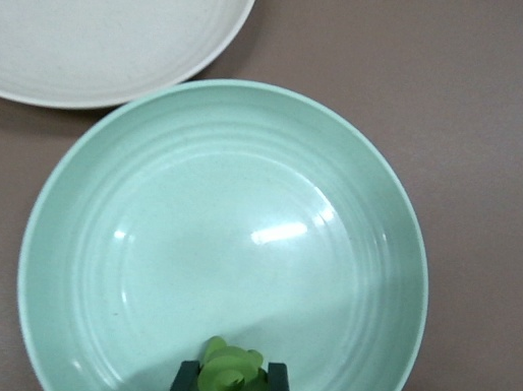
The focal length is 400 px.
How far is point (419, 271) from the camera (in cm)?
21.0
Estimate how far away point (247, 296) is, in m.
0.210
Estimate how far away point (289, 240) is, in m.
0.218
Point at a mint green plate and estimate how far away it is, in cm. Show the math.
Position in the image: (224, 208)
Opposite edges: (22, 249), (425, 255)
Size in pixels = √((425 − 22)² + (255 − 249)²) = 403 px
Real size ≈ 19.5 cm
Distance = focal length × real size / size in pixels = 400 × 19.5 / 403 = 19.4 cm
